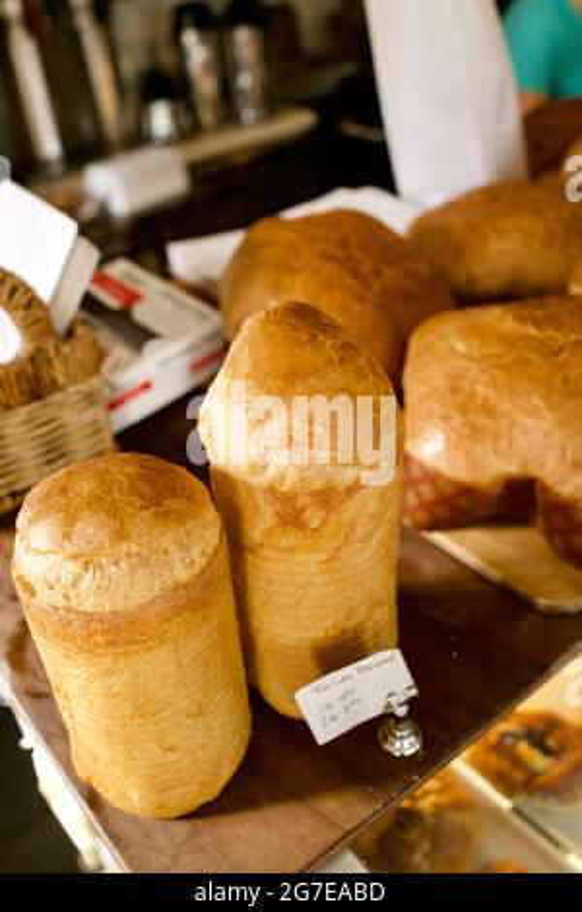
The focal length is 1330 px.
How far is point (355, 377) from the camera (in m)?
0.75
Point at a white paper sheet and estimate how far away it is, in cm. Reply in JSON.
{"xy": [224, 245], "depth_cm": 122.2}
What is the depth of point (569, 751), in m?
1.01
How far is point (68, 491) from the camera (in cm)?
73.4
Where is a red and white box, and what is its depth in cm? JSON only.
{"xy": [150, 340], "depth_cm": 105.0}
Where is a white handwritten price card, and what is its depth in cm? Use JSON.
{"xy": [355, 695], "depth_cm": 79.3}
